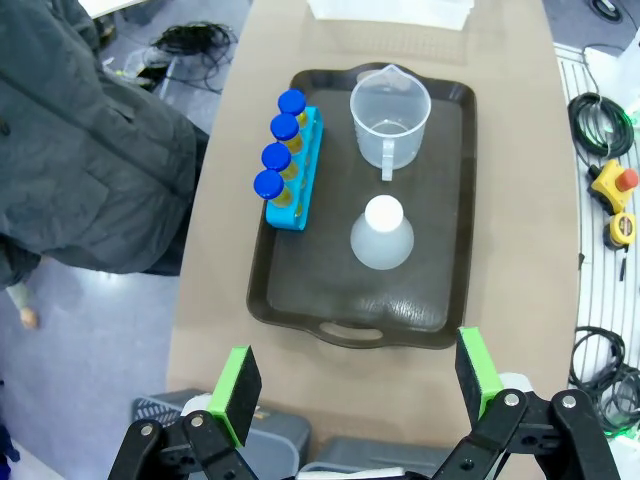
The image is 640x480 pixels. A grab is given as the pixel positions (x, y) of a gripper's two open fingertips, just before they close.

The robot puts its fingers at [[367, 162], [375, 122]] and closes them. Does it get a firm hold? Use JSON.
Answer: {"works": true}

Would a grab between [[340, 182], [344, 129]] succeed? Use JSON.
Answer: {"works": false, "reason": "finger_hits_object"}

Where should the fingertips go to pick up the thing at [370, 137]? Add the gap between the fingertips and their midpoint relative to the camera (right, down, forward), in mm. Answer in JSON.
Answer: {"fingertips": [[390, 129], [390, 183]], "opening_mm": 71, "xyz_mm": [83, -109, 423]}

